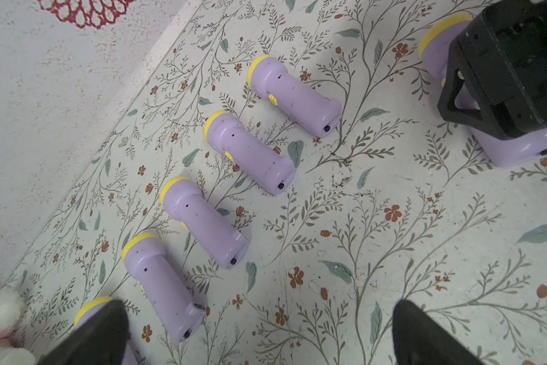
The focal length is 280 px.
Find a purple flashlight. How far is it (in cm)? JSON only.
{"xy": [180, 313], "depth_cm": 28.1}
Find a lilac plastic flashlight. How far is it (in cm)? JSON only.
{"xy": [314, 112], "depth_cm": 28.1}
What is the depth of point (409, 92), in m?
0.272
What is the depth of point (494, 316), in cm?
19.0
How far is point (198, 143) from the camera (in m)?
0.398
